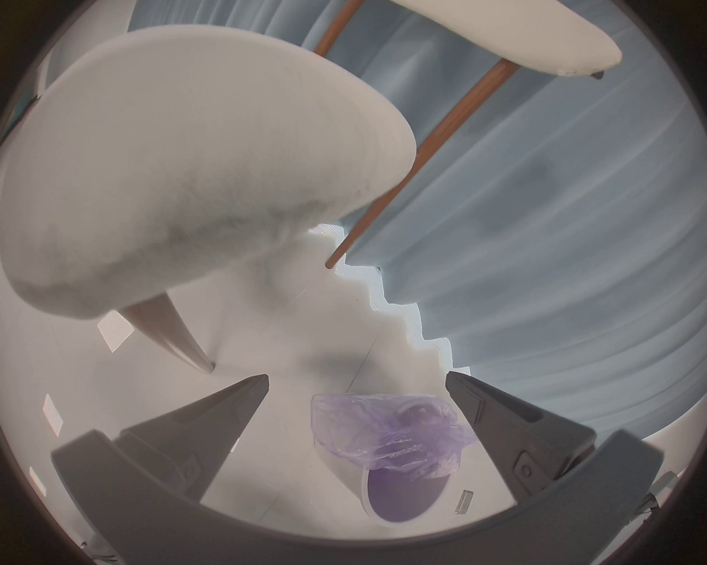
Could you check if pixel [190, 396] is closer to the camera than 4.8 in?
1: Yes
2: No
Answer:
2
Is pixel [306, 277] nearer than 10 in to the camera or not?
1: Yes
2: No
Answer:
2
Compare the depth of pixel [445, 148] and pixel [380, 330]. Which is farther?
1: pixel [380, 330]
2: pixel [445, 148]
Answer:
1
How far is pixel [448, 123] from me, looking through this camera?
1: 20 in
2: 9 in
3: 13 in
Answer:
2
